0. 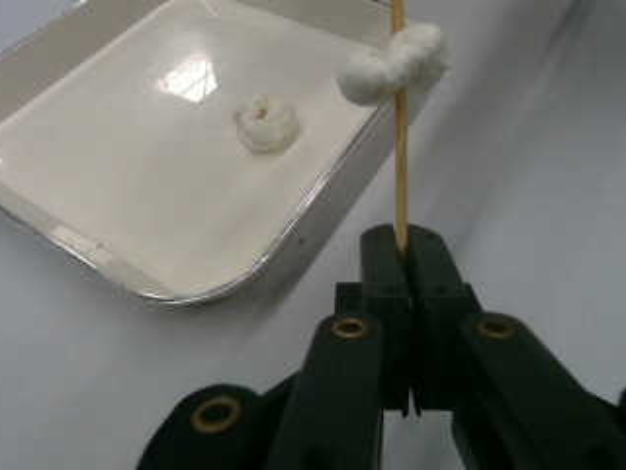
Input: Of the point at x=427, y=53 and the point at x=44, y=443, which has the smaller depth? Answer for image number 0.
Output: The nearer one is the point at x=427, y=53.
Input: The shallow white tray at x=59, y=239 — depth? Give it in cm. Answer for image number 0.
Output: Depth: 14 centimeters.
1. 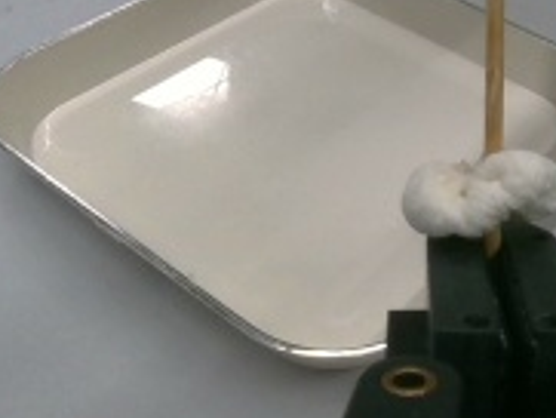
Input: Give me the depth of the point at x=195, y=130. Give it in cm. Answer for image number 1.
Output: The point at x=195, y=130 sits about 22 centimeters away.
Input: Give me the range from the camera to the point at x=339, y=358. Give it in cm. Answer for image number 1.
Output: Somewhere near 15 centimeters.
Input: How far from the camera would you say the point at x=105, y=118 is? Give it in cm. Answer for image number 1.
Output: It's 23 centimeters away.
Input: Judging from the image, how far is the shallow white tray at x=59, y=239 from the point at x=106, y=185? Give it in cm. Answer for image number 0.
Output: The distance is about 3 centimeters.
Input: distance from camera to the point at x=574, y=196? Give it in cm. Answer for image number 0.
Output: It's about 14 centimeters away.
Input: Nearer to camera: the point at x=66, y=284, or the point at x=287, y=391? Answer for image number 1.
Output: That would be the point at x=287, y=391.
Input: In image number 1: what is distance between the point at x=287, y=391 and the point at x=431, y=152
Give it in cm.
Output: About 9 centimeters, straight-line.
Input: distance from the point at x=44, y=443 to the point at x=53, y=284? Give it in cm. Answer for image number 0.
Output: I'd say 5 centimeters.
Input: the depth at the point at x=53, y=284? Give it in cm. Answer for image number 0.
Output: About 15 centimeters from the camera.
